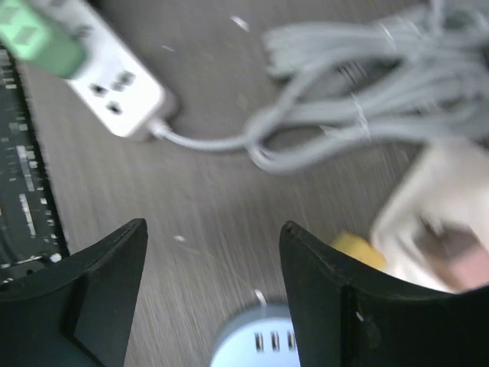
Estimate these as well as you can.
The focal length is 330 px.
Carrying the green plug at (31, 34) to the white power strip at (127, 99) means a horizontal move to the right in the frame.
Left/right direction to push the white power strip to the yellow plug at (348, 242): right.
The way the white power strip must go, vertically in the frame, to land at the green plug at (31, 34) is up.
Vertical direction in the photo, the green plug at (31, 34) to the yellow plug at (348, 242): down.
